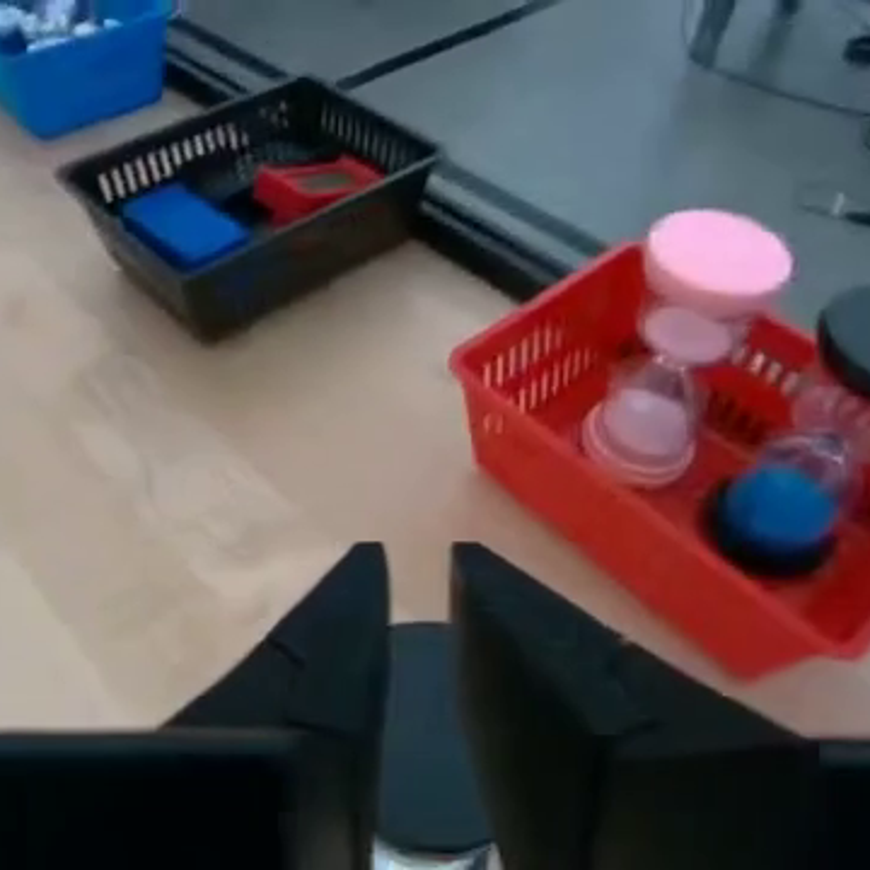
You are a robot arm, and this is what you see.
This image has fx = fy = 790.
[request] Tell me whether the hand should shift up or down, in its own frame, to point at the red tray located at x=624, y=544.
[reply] Down
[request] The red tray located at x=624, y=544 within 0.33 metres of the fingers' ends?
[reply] Yes
